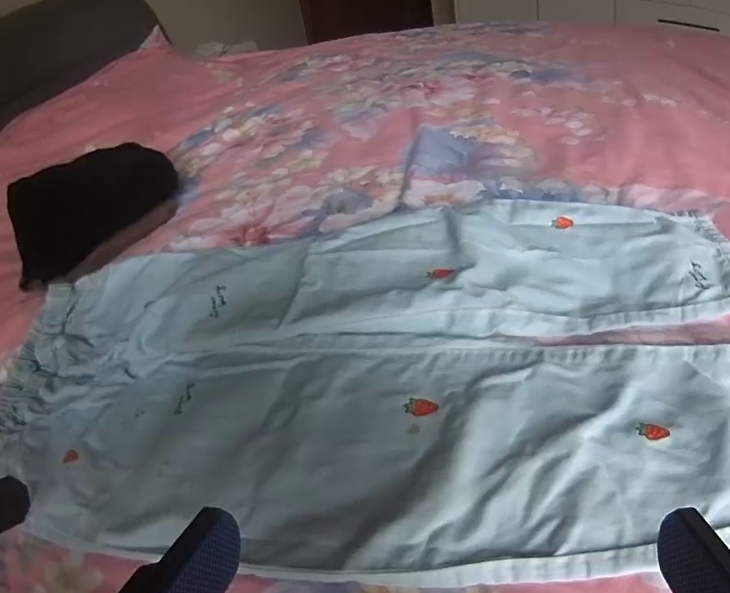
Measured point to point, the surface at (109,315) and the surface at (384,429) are 342 mm apart.
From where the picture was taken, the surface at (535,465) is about 251 mm away.
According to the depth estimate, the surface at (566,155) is 528 mm from the camera.
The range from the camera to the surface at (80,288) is 512 mm.
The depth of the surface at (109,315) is 478 mm.
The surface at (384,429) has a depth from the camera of 299 mm.
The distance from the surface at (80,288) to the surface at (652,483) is 579 mm.
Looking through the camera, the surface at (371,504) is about 260 mm away.
